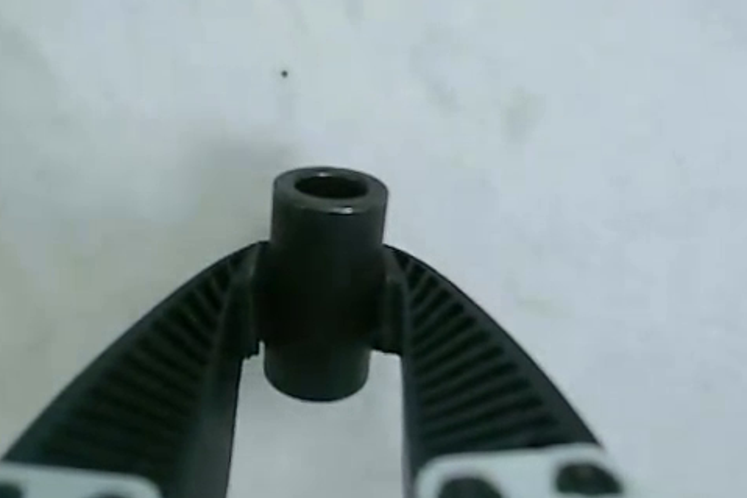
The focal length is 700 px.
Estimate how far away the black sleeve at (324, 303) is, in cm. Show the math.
Actual span ≈ 4.1 cm
Opposite edges: (315, 167), (332, 400)
Span in pixels = √((332 − 315)² + (400 − 167)²) = 234 px
Depth = focal length × actual span ÷ span in pixels = 700 × 4.1 ÷ 234 = 12.3 cm
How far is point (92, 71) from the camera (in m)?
0.136
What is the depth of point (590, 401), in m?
0.147
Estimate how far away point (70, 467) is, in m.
0.080
